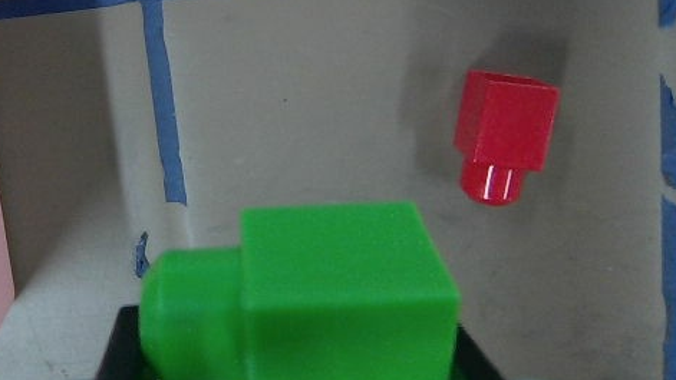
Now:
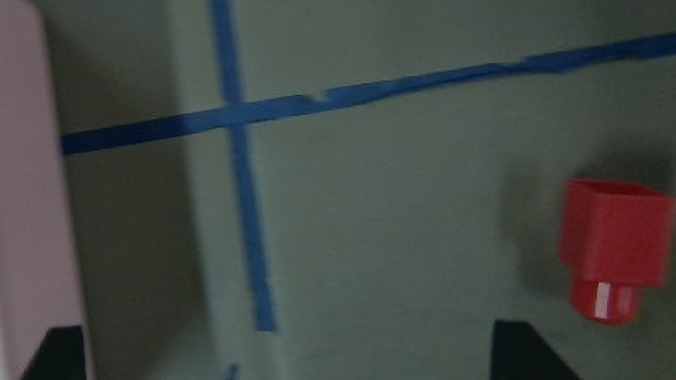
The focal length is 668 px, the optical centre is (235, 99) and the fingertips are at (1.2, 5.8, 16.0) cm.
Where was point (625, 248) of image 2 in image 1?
[513, 134]
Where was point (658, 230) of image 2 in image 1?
[543, 118]
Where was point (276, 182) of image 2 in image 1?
[188, 59]
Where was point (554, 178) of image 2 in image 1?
[454, 67]
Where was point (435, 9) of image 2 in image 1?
out of view
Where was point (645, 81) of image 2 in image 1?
out of view
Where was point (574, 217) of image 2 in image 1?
[470, 104]
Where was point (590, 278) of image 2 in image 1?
[480, 162]
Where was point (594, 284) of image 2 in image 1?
[484, 167]
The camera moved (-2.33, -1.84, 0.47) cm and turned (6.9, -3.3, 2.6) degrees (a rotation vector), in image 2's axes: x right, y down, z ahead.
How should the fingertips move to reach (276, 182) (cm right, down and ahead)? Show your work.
Match in image 1: (188, 59)
Lens distortion: small
Without the rotation = (188, 59) rotated by (-6.9, 3.3, -2.6) degrees = (227, 141)
Shift in x = 227 − 276 = -49 px
Pixels from centre = 227 − 235 = -8 px
Depth = (focal length × move right − pixels from centre × move ahead) ÷ shift = (668 × (-2.33) − (-8) × 0.47) ÷ (-49) = (-1556.44 − (-3.76)) ÷ (-49) = -1552.68 ÷ (-49) = 31.7 cm
Right of the camera = (x − centre x) × depth ÷ focal length = (276 − 235) × 31.7 ÷ 668 = 1.9 cm
Down from the camera = (y − centre y) × depth ÷ focal length = (182 − 99) × 31.7 ÷ 668 = 3.9 cm
Offset = (right, down, depth) − fingertips = (1.9, 3.9, 31.7) − (1.2, 5.8, 16.0) = (0.7, -1.9, 15.7) cm
Would the fingertips close on that exact spot? no
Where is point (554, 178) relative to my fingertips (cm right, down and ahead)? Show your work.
Match in image 1: (454, 67)
Lens distortion: small
Without the rotation = (454, 67) rotated by (-6.9, 3.3, -2.6) degrees = (498, 137)
Shift in x = 498 − 554 = -56 px
Pixels from centre = 498 − 235 = 263 px
Depth = (focal length × move right − pixels from centre × move ahead) ÷ shift = (668 × (-2.33) − 263 × 0.47) ÷ (-56) = (-1556.44 − 123.61) ÷ (-56) = -1680.05 ÷ (-56) = 30.0 cm
Right of the camera = (x − centre x) × depth ÷ focal length = (554 − 235) × 30.0 ÷ 668 = 14.3 cm
Down from the camera = (y − centre y) × depth ÷ focal length = (178 − 99) × 30.0 ÷ 668 = 3.5 cm
Offset = (right, down, depth) − fingertips = (14.3, 3.5, 30.0) − (1.2, 5.8, 16.0) = (13.1, -2.3, 14.0) cm
Would the fingertips close on that exact spot? no
